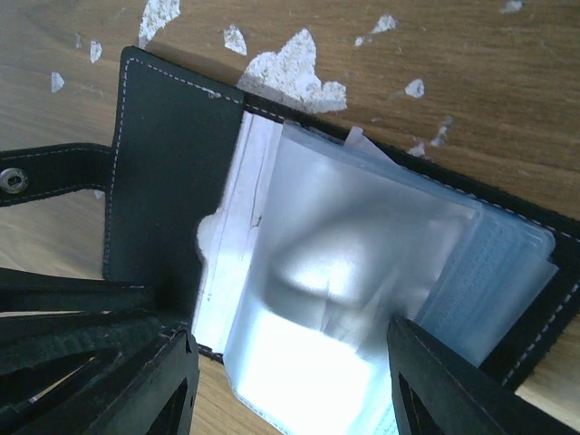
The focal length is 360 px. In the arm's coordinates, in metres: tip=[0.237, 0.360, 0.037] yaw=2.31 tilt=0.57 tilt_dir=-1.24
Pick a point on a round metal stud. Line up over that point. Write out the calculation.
Round metal stud: pixel (13, 177)
Where the gripper would land: (309, 325)
Gap right in the picture ≈ -0.107 m
Gap up in the picture ≈ 0.040 m
Picture right, in the arm's axes = (cos(yaw), sin(yaw)) = (cos(2.31), sin(2.31)) = (-0.674, 0.739)
Picture up, in the arm's axes = (-sin(yaw), cos(yaw)) = (-0.739, -0.674)
Move = gap right * picture right + gap up * picture up = -0.107 * (-0.674, 0.739) + 0.040 * (-0.739, -0.674) = (0.043, -0.106) m
New position = tip + move = (0.237, 0.360) + (0.043, -0.106) = (0.280, 0.254) m
Distance to move = sqrt(0.043^2 + (-0.106)^2) = 0.114 m
Lined up to begin with (within 0.02 m)? 0.114 >= 0.02, so no
